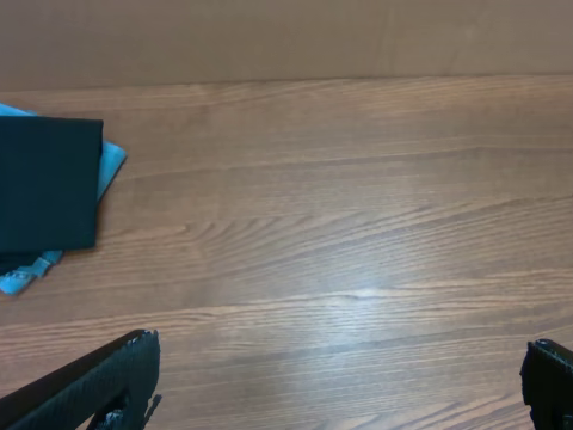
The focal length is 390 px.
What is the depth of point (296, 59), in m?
0.638
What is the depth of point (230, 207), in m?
0.583
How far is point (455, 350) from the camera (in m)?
0.542
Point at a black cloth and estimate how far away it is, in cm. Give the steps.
Location: (30, 155)
Opposite edges: (31, 117), (31, 262)
Apparent size = 262 - 117 = 145 px
Real size ≈ 19.0 cm
Depth = focal length × real size / apparent size = 390 × 19.0 / 145 = 51.1 cm
